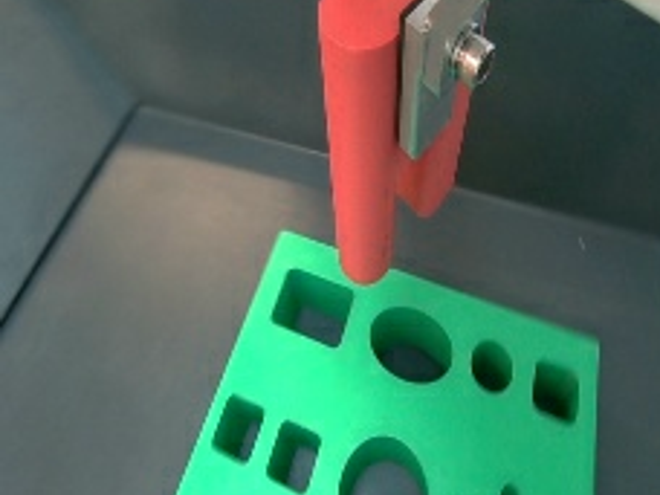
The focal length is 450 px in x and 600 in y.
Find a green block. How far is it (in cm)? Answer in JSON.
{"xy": [496, 412], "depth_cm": 27.7}
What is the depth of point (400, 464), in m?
0.307
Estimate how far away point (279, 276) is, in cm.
33.1
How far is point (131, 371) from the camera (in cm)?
35.7
